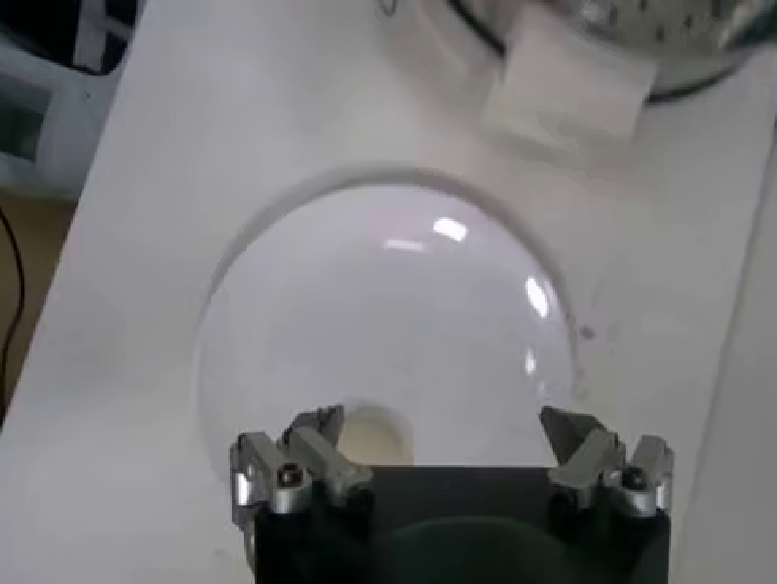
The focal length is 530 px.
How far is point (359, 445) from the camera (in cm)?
44.0
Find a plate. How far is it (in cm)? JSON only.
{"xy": [382, 319], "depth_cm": 44.7}
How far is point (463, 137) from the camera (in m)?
0.468
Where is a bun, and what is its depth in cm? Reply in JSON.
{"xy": [367, 430], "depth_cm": 44.2}
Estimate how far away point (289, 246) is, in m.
0.424
